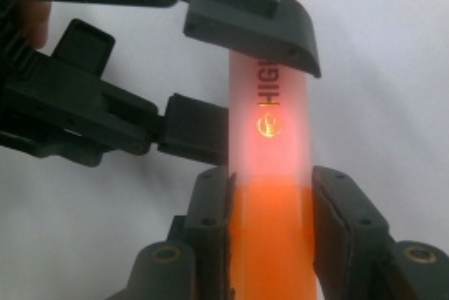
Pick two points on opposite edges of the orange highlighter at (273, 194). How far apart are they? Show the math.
Actual span: about 1.8 cm
Edges: (234, 194), (310, 194)
Span in pixels = 310 - 234 = 76 px
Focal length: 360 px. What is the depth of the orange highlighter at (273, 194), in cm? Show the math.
Distance from the camera = focal length * actual span / span in pixels = 360 * 1.8 / 76 = 8.5 cm
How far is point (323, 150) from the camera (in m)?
0.17
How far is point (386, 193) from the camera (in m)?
0.16
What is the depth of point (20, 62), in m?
0.11
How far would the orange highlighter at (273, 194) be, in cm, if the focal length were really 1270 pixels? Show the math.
Distance from the camera = focal length * actual span / span in pixels = 1270 * 1.8 / 76 = 30.1 cm
